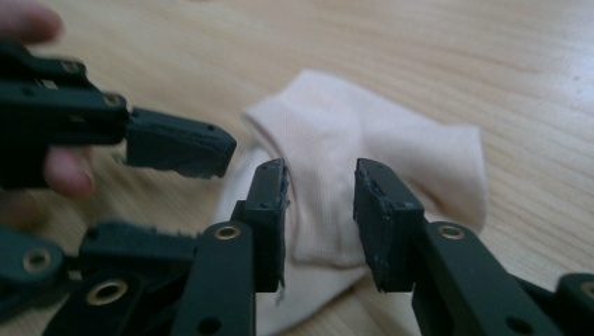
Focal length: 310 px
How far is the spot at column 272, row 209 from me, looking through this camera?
The distance between the lens and the spot at column 272, row 209 is 7.3 cm.
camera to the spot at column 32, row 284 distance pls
The spot at column 32, row 284 appears at a camera distance of 6.8 cm.
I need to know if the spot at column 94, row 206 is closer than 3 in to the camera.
no
